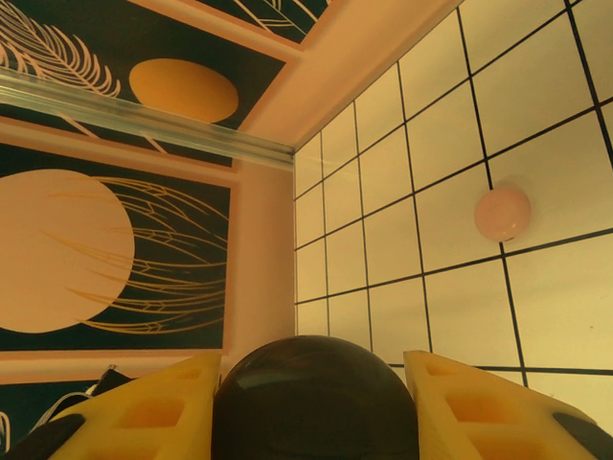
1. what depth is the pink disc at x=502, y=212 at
34.1 cm
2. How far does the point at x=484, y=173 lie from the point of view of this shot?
38.0 cm
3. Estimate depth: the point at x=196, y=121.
71.7 cm
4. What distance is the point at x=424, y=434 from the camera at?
7.7 cm
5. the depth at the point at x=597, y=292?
28.2 cm
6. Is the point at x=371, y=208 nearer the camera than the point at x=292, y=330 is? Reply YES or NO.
YES
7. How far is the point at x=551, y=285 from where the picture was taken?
31.1 cm
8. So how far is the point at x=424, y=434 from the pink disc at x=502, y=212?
31.1 cm
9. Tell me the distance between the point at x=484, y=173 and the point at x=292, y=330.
43.7 cm
